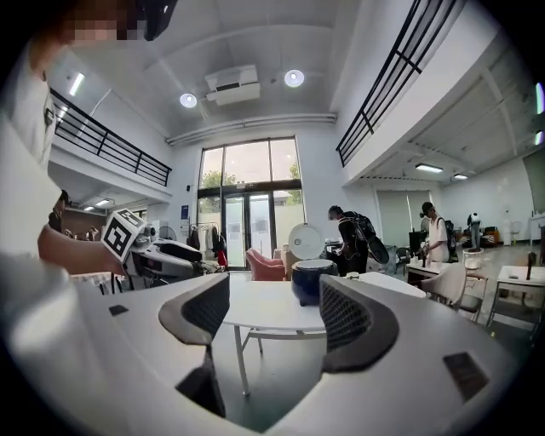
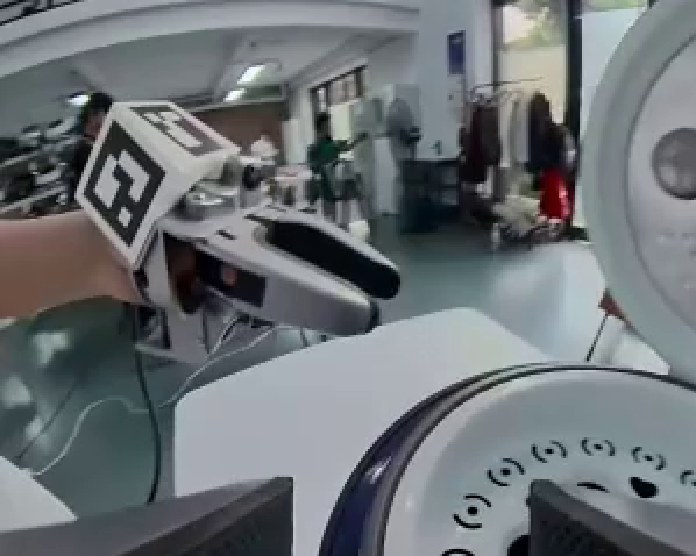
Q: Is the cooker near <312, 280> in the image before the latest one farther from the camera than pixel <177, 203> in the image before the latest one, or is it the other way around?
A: pixel <177, 203> in the image before the latest one
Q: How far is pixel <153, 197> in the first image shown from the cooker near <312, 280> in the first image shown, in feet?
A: 15.7
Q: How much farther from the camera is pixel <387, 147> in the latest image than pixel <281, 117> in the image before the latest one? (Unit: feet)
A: 2.9
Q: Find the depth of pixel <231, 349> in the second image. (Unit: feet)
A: 7.1
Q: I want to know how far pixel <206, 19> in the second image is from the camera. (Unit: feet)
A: 10.3
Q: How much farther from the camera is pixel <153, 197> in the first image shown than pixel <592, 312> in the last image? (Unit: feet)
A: 4.3
